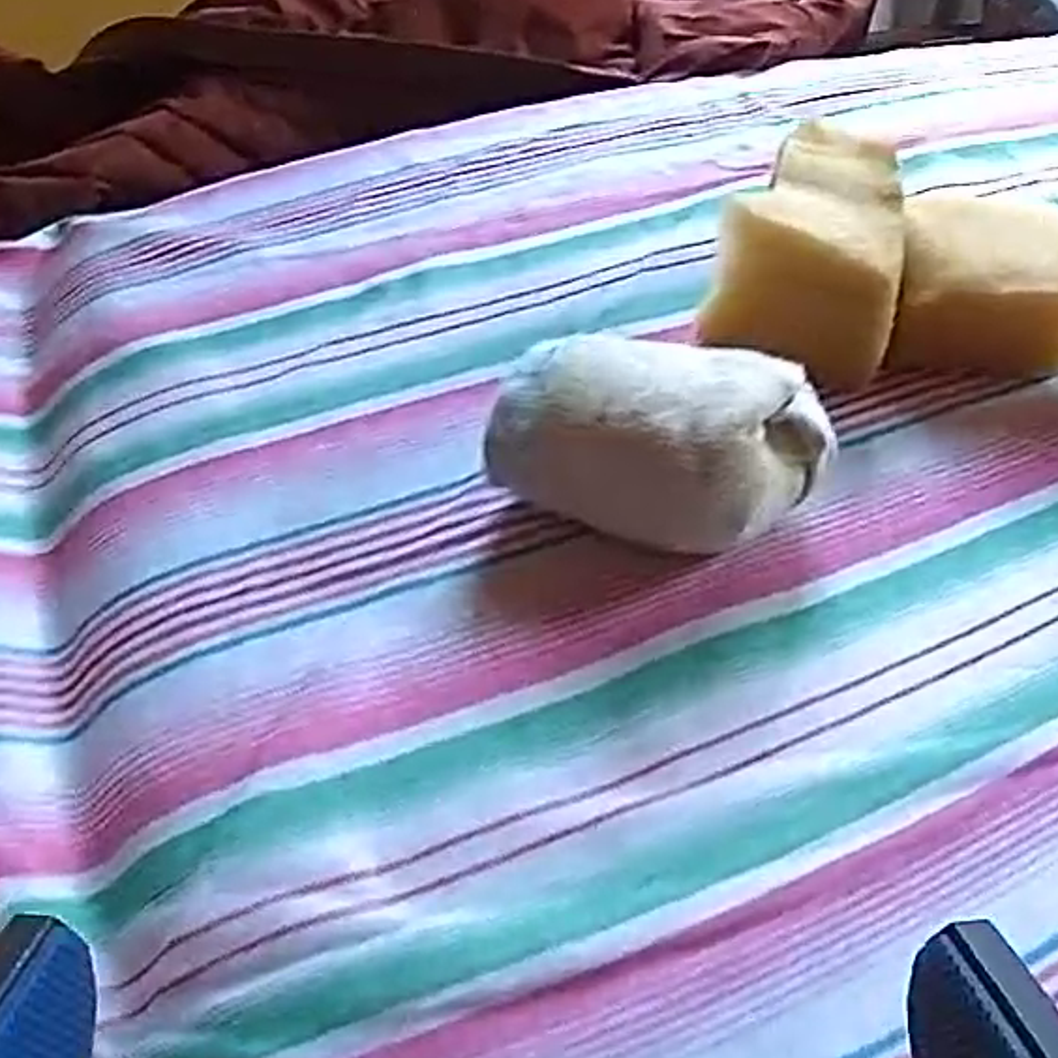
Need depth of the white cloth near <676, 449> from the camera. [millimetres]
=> 260 millimetres or so.
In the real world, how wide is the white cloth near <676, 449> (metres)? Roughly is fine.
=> roughly 0.05 metres
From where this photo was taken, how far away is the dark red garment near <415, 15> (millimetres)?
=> It's 526 millimetres away.
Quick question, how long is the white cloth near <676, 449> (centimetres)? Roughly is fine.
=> About 8 centimetres, I think.
